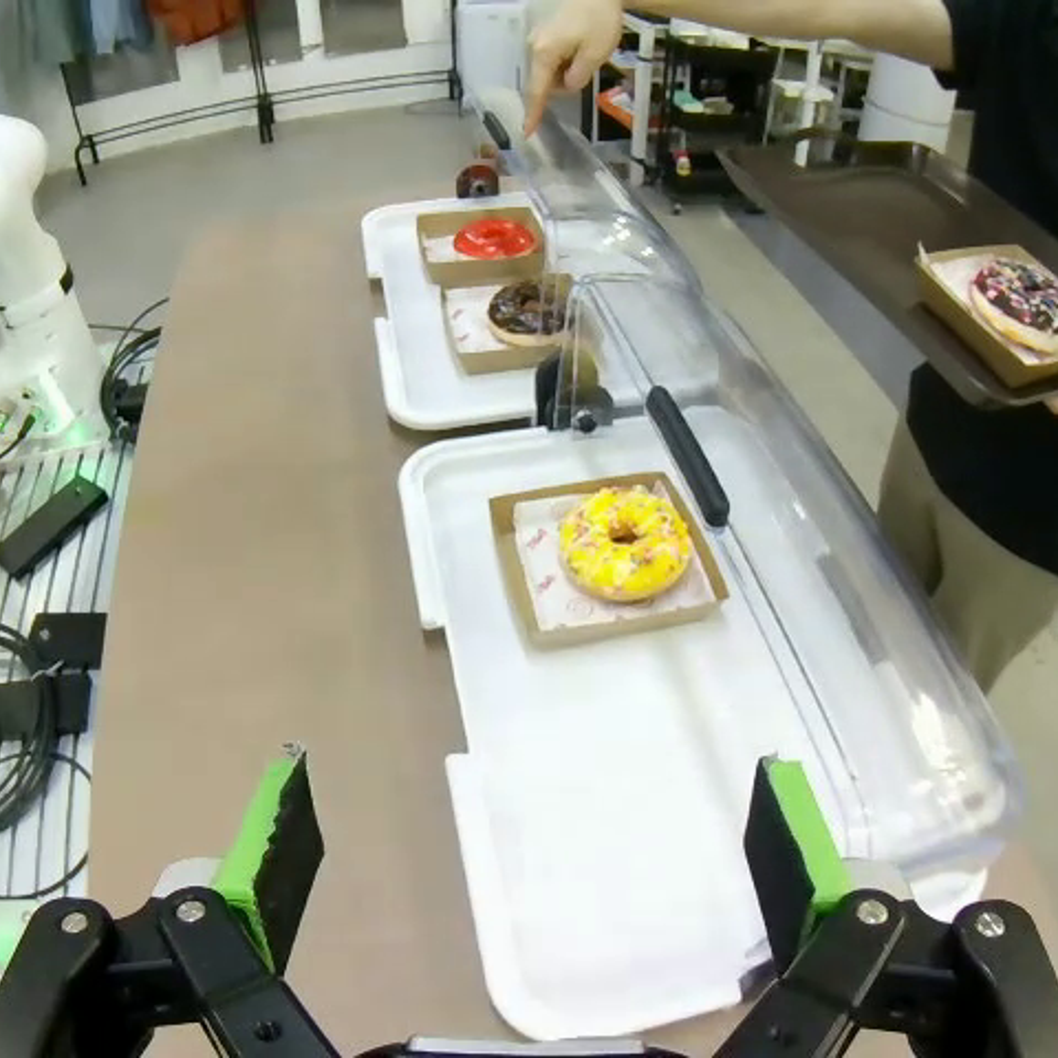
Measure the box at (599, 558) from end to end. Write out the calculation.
True span ≈ 15.1 cm
Endpoints: (503, 577), (707, 538)
Span in pixels = √((707 - 503)² + (577 - 538)²) = 208 px
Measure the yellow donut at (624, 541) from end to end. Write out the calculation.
True span ≈ 9.3 cm
Endpoints: (560, 543), (691, 543)
Span in pixels = 691 - 560 = 131 px
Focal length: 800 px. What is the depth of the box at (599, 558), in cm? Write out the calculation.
Depth = focal length · true span / span in pixels = 800 · 15.1 / 208 = 58.1 cm
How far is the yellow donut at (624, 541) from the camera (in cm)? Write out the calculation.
Depth = focal length · true span / span in pixels = 800 · 9.3 / 131 = 56.8 cm
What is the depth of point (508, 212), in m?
0.924
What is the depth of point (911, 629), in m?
0.504
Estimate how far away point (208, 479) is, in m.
0.670
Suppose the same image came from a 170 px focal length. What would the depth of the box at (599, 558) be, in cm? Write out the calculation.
Depth = focal length · true span / span in pixels = 170 · 15.1 / 208 = 12.3 cm
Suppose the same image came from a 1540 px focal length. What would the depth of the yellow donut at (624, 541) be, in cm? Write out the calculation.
Depth = focal length · true span / span in pixels = 1540 · 9.3 / 131 = 109.3 cm
